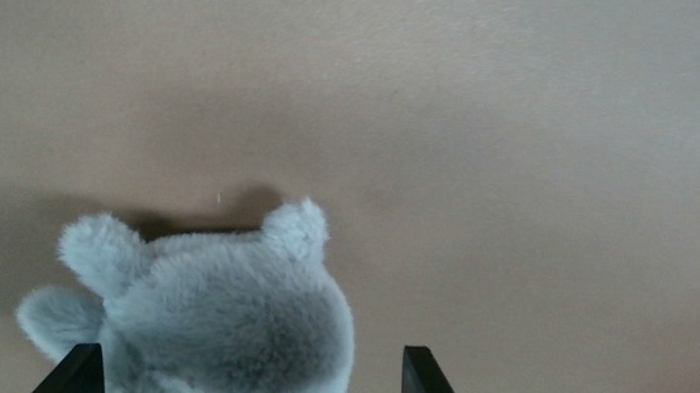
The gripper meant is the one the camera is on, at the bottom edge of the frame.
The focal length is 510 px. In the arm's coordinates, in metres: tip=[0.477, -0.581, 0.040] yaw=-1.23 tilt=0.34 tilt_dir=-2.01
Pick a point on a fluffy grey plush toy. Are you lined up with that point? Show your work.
Fluffy grey plush toy: pixel (230, 334)
Spot straight below the gripper: (252, 374)
Offset right in the image ≈ -0.008 m
Offset up in the image ≈ 0.023 m
Image right, in the arm's axes = (cos(yaw), sin(yaw)) = (cos(-1.23), sin(-1.23)) = (0.334, -0.942)
Image up, in the arm's axes = (-sin(yaw), cos(yaw)) = (0.942, 0.334)
Move = offset right × image right + offset up × image up = -0.008 × (0.334, -0.942) + 0.023 × (0.942, 0.334) = (0.019, 0.015) m
Target = tip + move = (0.477, -0.581) + (0.019, 0.015) = (0.496, -0.566) m
Distance to move = √(0.019² + 0.015²) = 0.024 m
Lined up (within 0.02 m)? 0.024 ≥ 0.02, so no
